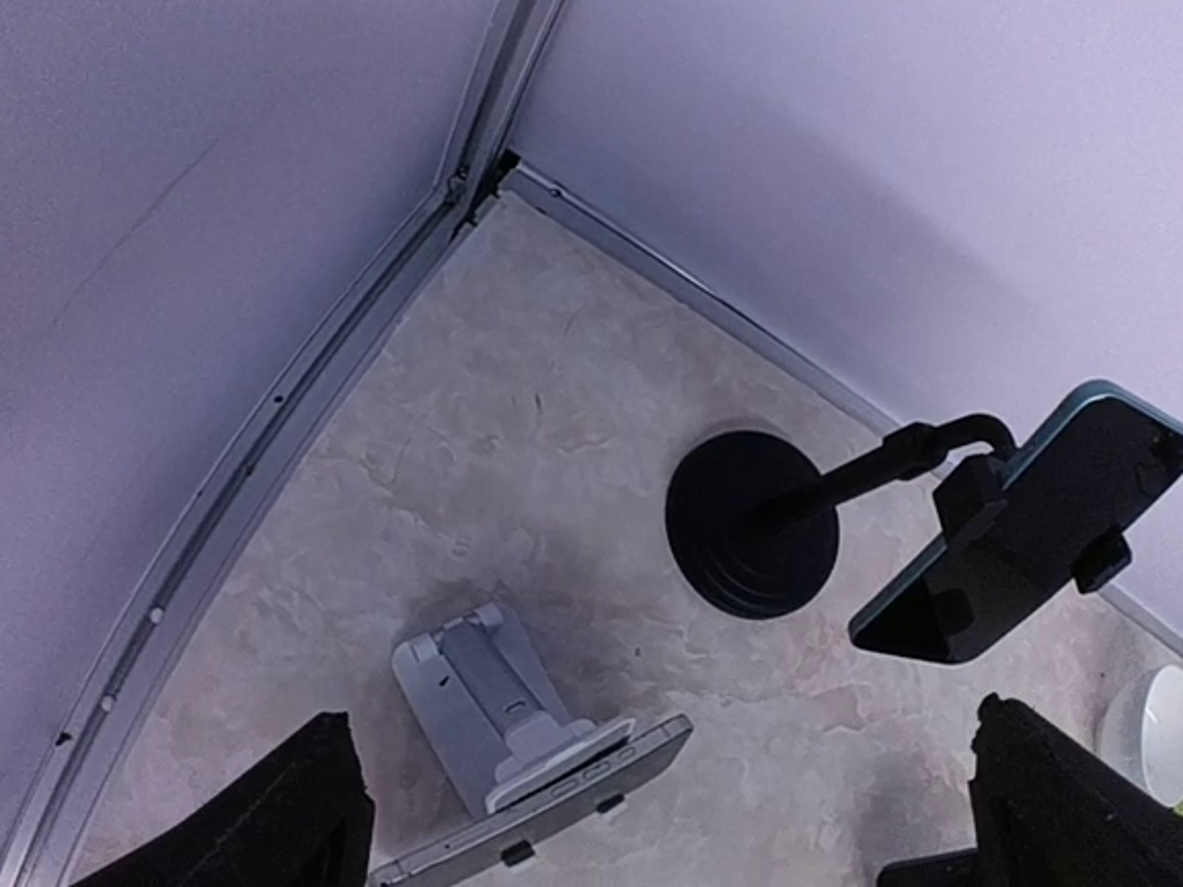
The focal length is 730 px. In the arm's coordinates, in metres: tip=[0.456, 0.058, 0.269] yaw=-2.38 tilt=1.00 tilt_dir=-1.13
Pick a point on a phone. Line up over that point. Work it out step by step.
Phone: pixel (1105, 452)
Spot straight below the gripper: (425, 735)
Gap right in the image ≈ 0.169 m
Gap up in the image ≈ 0.077 m
Image right, in the arm's axes = (cos(yaw), sin(yaw)) = (cos(-2.38), sin(-2.38)) = (-0.724, -0.690)
Image up, in the arm's axes = (-sin(yaw), cos(yaw)) = (0.690, -0.724)
Move = gap right × image right + gap up × image up = 0.169 × (-0.724, -0.690) + 0.077 × (0.690, -0.724) = (-0.069, -0.172) m
New position = tip + move = (0.456, 0.058) + (-0.069, -0.172) = (0.387, -0.114) m
Distance to move = √((-0.069)² + (-0.172)²) = 0.185 m
Lined up already (within 0.02 m)? 0.185 ≥ 0.02, so no
